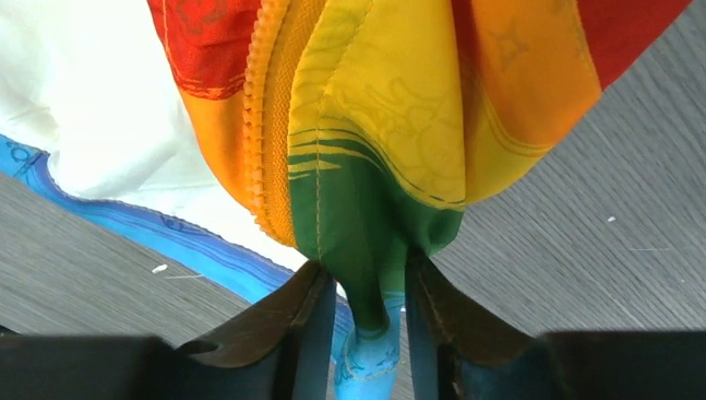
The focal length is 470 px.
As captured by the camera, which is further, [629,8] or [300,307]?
[300,307]

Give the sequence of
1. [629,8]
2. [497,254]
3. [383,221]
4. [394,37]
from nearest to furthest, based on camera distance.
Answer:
[629,8] < [394,37] < [383,221] < [497,254]

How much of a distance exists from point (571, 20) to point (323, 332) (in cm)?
8.8

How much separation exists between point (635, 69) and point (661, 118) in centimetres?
1.9

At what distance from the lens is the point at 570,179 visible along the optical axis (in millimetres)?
151

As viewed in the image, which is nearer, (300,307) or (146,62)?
(300,307)

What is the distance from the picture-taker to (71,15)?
0.131m

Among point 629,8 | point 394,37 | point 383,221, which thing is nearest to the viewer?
point 629,8

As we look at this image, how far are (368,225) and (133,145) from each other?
0.082 meters

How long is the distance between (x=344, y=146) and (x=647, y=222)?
120 mm

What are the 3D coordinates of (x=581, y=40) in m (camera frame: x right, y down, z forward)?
(0.035, -0.025, 0.071)

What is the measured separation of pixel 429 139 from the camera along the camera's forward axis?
9.8cm

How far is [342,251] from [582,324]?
12.9 cm

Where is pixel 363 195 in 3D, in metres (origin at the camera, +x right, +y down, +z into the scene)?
(0.003, -0.001, 0.110)

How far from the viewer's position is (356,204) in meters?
0.111

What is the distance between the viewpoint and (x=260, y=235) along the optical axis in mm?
179

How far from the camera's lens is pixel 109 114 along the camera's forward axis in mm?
145

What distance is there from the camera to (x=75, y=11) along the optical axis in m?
0.130

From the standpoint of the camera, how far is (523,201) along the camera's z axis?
158 millimetres

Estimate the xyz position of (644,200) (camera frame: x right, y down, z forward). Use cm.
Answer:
(9.8, 0.0, 15.2)

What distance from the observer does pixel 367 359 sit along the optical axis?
0.147 m

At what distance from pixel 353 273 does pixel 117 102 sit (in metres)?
0.087
